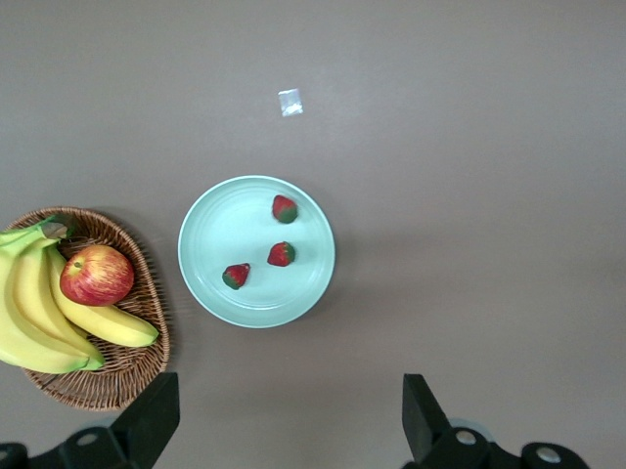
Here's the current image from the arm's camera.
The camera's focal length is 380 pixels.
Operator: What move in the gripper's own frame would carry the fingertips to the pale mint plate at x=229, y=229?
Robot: left by 10.2 cm; up by 4.6 cm; forward by 32.9 cm
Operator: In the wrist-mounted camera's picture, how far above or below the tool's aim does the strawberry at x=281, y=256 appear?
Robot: up by 1.4 cm
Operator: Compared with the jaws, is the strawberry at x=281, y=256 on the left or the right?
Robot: left
